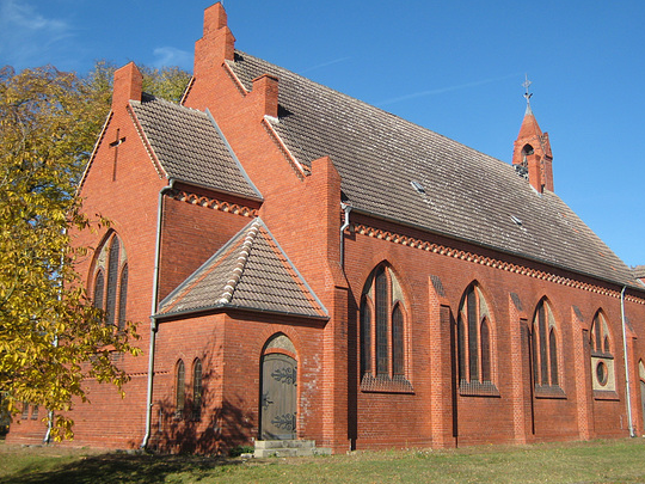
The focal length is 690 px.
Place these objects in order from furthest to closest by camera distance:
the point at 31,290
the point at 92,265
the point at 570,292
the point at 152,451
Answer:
the point at 570,292, the point at 92,265, the point at 152,451, the point at 31,290

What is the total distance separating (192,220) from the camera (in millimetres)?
20849

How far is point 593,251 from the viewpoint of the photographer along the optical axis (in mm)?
36344

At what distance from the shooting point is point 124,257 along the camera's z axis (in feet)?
71.6

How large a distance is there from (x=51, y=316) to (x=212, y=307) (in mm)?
6610

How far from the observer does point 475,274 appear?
2616 centimetres

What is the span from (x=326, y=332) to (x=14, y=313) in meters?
10.3

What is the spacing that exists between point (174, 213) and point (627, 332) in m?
25.5

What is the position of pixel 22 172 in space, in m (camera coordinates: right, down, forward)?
(-5.85, -1.35, 13.64)

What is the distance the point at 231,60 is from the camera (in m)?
25.4

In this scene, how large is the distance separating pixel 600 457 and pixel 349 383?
7.86 metres

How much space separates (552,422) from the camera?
28714 millimetres

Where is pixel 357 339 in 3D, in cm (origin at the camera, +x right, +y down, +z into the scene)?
(106, 292, 2070)

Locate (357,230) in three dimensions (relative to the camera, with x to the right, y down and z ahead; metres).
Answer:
(1.10, -0.38, 21.58)

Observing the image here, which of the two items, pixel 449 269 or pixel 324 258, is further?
pixel 449 269

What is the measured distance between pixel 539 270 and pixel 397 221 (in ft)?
33.5

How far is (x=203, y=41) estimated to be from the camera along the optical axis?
2627cm

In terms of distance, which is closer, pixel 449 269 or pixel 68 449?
pixel 68 449

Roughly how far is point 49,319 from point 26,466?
299 inches

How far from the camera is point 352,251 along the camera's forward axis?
840 inches

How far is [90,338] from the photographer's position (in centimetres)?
1196

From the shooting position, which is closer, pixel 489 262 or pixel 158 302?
pixel 158 302

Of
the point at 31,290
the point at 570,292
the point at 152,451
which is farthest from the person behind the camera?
the point at 570,292
